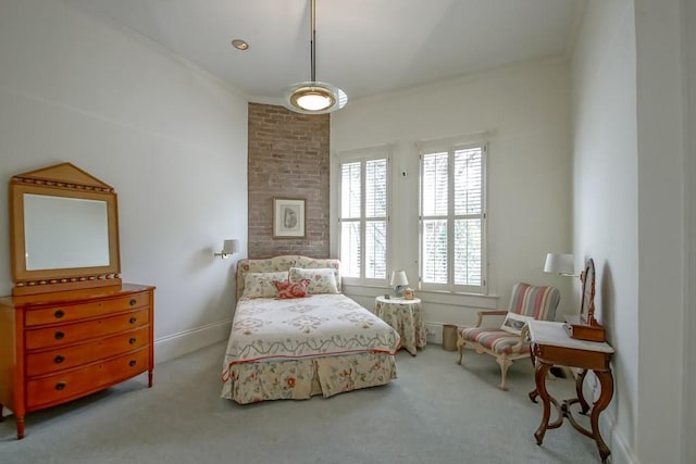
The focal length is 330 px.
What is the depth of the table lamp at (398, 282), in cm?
427.7
